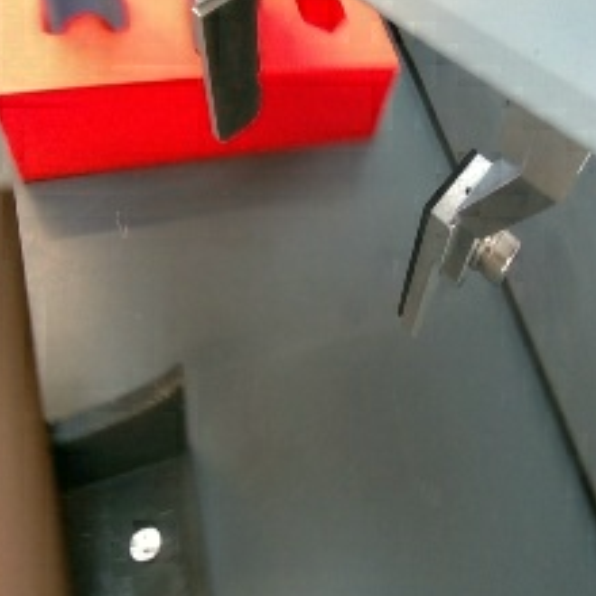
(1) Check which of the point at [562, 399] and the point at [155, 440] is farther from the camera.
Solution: the point at [562, 399]
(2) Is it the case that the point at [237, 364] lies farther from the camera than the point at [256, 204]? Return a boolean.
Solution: false
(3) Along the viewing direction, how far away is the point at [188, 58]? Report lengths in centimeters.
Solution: roughly 23.0 cm
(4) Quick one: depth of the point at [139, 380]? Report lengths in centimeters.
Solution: roughly 21.2 cm
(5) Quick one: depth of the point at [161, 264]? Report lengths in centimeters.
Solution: roughly 23.8 cm
